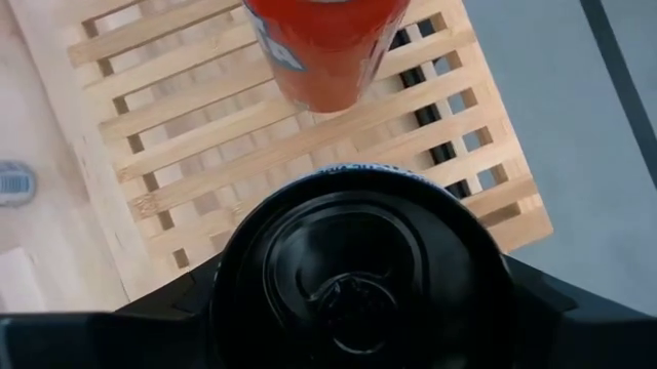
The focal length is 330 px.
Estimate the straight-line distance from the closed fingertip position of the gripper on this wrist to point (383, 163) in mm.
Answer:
118

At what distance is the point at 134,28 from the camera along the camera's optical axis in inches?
8.55

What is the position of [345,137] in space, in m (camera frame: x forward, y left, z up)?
(0.218, -0.012, 0.032)

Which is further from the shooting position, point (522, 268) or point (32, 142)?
point (32, 142)

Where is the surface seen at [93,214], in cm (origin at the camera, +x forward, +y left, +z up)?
(38.3, 26.8, -3.2)

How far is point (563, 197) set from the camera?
3.938ft

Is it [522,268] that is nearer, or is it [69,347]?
[69,347]

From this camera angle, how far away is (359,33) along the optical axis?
0.354ft

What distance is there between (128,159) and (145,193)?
0.081 feet

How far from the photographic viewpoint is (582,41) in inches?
47.67

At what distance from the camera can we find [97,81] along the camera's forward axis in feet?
0.712

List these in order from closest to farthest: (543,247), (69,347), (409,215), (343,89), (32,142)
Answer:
1. (69,347)
2. (409,215)
3. (343,89)
4. (32,142)
5. (543,247)

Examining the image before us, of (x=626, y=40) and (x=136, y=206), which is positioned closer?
(x=136, y=206)

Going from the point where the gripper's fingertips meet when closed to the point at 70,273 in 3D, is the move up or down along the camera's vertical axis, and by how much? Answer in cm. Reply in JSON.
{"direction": "down", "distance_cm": 8.1}

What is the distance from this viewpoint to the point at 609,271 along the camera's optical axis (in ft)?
3.953

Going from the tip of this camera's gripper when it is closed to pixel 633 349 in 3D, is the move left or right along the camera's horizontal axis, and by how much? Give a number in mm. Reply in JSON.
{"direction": "right", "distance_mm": 32}

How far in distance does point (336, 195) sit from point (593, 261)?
1.509 metres

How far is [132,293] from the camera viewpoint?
383 millimetres

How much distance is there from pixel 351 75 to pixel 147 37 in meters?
0.154

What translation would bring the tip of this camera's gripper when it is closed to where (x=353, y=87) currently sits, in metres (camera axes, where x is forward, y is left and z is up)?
(0.057, -0.003, 0.068)

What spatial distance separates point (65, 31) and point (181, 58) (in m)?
0.078

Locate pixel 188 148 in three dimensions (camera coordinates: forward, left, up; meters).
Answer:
(0.217, 0.089, 0.025)

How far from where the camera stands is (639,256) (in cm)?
120.9

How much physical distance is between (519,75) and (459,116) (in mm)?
1211

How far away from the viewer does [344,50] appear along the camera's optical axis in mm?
116

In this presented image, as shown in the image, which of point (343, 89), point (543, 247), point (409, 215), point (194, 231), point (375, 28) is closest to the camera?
point (409, 215)

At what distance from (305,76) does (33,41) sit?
0.423 m
